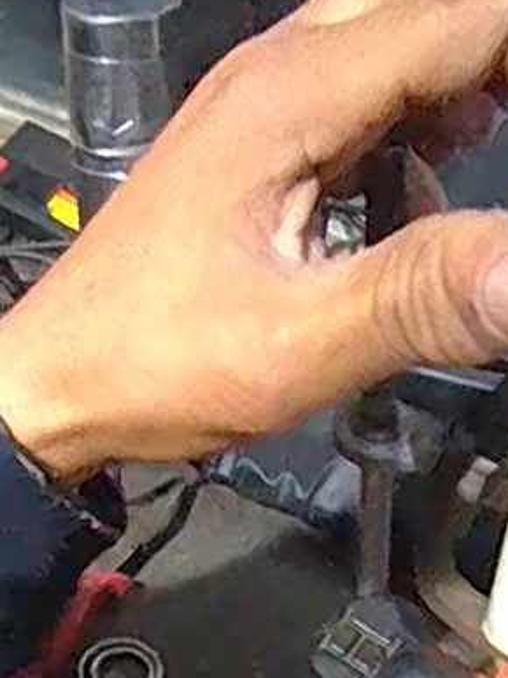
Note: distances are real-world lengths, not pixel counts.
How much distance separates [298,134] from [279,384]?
1.89 inches

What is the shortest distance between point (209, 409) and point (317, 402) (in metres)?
0.019

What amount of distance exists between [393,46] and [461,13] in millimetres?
13

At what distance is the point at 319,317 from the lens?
0.549 feet

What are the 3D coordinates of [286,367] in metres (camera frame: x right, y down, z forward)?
(0.005, 0.005, 0.168)

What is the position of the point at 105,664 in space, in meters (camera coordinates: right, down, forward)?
(-0.058, 0.129, 0.376)

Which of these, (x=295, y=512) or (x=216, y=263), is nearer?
(x=216, y=263)

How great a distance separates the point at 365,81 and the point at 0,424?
0.321 ft

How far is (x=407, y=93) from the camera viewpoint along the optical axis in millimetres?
190

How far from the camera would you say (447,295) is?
6.32 inches

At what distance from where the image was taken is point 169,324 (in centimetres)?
17.9

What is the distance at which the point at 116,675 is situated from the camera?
37.2cm

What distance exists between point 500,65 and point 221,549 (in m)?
0.293

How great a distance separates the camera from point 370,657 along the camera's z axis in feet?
0.888

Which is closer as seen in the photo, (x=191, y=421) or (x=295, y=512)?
(x=191, y=421)

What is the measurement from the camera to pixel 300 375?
0.554 feet

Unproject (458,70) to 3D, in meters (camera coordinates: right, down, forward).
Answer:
(0.037, -0.049, 0.189)

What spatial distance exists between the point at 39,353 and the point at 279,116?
65 millimetres

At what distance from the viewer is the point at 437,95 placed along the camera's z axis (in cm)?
19.2

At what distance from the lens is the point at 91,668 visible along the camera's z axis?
14.70 inches
